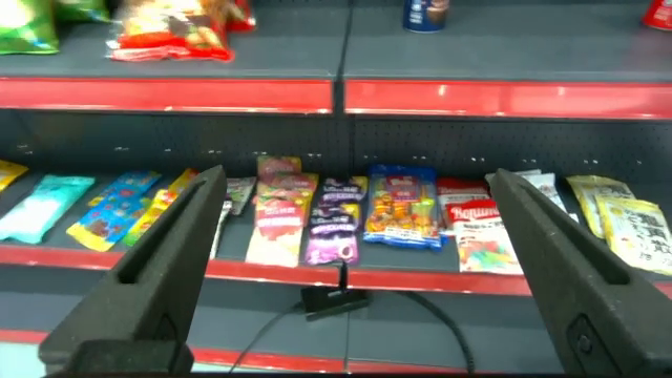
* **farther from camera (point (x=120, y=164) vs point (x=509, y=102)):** point (x=120, y=164)
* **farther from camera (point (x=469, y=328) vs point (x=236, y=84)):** point (x=469, y=328)
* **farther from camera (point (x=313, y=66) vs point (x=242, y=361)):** point (x=242, y=361)
